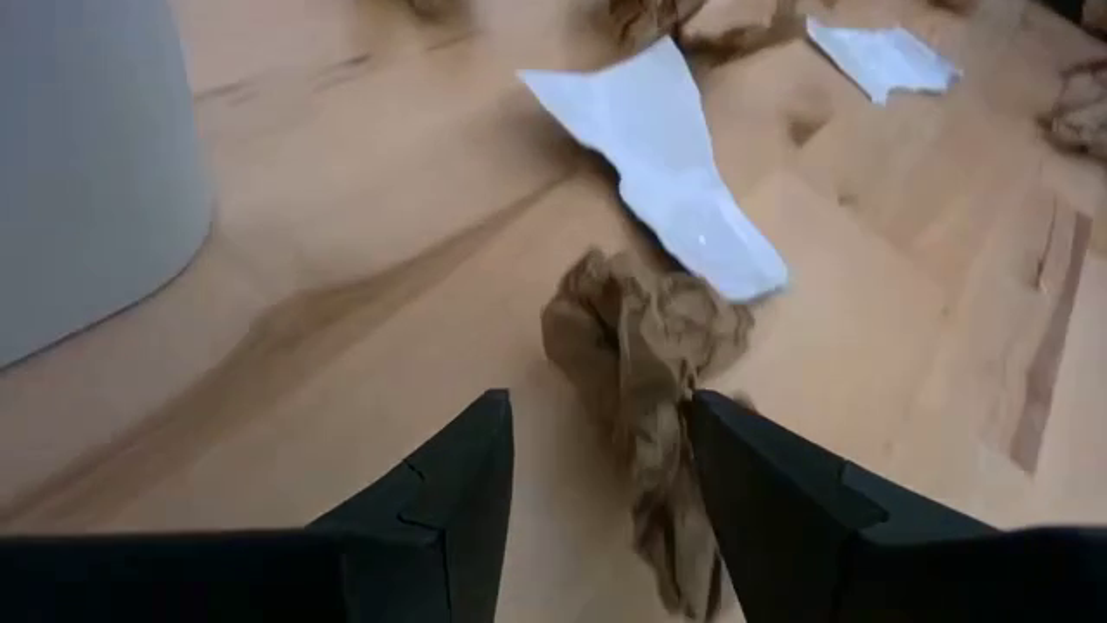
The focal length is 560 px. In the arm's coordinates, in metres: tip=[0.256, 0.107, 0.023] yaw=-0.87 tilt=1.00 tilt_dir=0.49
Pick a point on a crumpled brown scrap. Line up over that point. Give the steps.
Crumpled brown scrap: at (644, 355)
Where the gripper would land: (558, 471)
Gap right in the picture ≈ 0.006 m
Gap up in the picture ≈ 0.012 m
Picture right, in the arm's axes = (cos(yaw), sin(yaw)) = (cos(-0.87), sin(-0.87)) = (0.645, -0.764)
Picture up, in the arm's axes = (-sin(yaw), cos(yaw)) = (0.764, 0.645)
Move = gap right × picture right + gap up × picture up = 0.006 × (0.645, -0.764) + 0.012 × (0.764, 0.645) = (0.013, 0.003) m
New position = tip + move = (0.256, 0.107) + (0.013, 0.003) = (0.269, 0.110) m
Distance to move = √(0.013² + 0.003²) = 0.013 m
Lined up already (within 0.02 m)? 0.013 < 0.02, so yes
